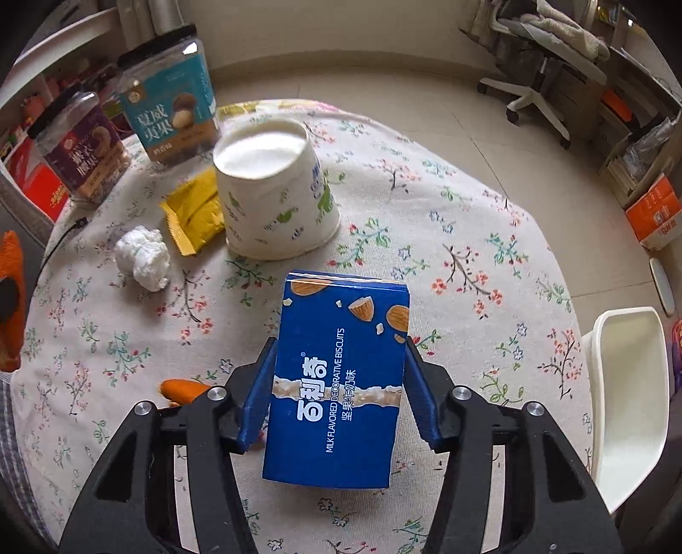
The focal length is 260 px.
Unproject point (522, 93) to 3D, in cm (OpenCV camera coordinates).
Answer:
(89.2, -91.4, 81.5)

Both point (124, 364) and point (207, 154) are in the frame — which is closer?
point (124, 364)

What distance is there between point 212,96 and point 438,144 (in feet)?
2.218

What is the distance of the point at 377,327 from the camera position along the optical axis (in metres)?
0.105

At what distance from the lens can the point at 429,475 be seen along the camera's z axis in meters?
0.114

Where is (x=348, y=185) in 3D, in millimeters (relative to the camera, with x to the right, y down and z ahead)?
(5, -77, 210)

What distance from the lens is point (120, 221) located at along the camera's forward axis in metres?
0.200

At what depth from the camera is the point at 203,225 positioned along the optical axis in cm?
17.6

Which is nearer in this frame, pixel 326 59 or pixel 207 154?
pixel 207 154

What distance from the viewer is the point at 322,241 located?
0.182 m

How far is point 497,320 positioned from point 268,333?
15.2 centimetres

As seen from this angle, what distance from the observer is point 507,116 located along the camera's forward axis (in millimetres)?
834

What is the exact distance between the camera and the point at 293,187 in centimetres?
12.9

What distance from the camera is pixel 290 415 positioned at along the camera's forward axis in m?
0.094

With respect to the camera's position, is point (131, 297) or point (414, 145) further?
point (414, 145)

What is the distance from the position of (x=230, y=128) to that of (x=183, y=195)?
139 millimetres

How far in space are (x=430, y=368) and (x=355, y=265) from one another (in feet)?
0.327

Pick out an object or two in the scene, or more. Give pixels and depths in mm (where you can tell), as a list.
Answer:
- blue biscuit box (341,384): 98 mm
- orange carton (652,211)
